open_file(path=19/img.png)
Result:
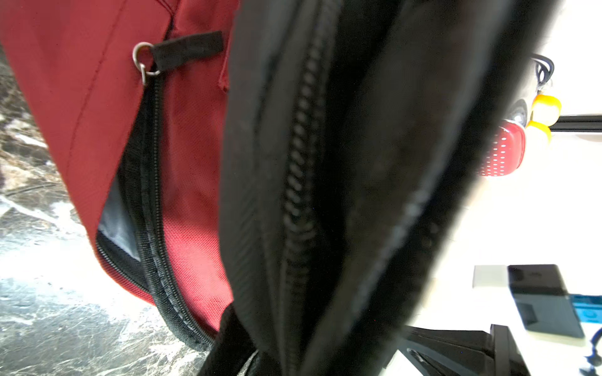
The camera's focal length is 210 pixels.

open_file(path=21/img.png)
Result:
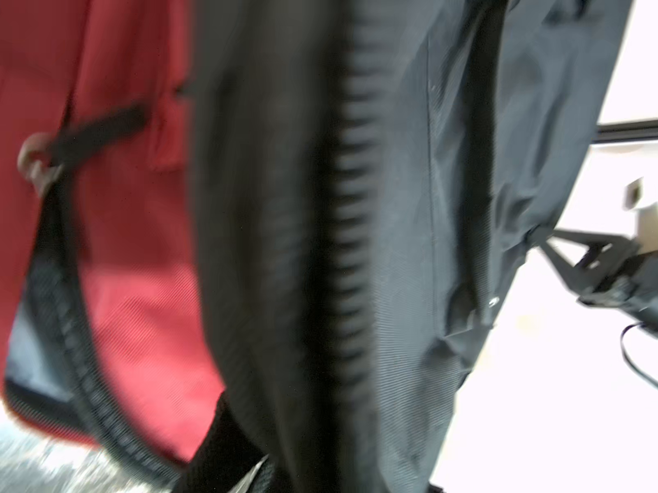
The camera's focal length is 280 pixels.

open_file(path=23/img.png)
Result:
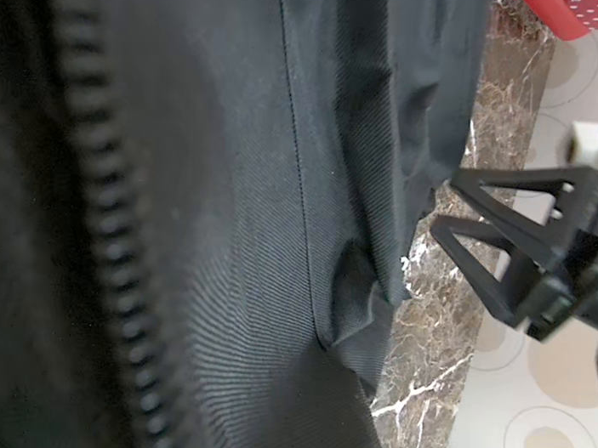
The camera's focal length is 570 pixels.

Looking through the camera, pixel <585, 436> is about 75.5 cm away.
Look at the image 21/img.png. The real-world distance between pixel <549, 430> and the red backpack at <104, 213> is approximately 85.3 cm.
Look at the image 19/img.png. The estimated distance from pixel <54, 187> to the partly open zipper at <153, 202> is 9.7 cm.
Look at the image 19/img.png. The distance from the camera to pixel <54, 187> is 14.4 cm.
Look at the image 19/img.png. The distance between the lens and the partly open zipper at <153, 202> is 11.1 cm.
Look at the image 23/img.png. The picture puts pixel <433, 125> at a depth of 37.2 cm.
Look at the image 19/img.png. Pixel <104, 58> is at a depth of 8.7 cm.
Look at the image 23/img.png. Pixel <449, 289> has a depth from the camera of 67.1 cm.
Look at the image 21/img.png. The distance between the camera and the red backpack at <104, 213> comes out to 11.9 cm.
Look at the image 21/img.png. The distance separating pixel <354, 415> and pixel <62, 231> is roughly 12.7 cm.
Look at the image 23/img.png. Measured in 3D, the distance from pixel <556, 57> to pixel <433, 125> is 54.3 cm.
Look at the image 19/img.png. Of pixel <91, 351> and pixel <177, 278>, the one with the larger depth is pixel <91, 351>.
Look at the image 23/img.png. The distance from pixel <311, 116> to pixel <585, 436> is 69.1 cm.
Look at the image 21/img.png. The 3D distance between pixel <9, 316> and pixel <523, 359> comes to 83.5 cm.
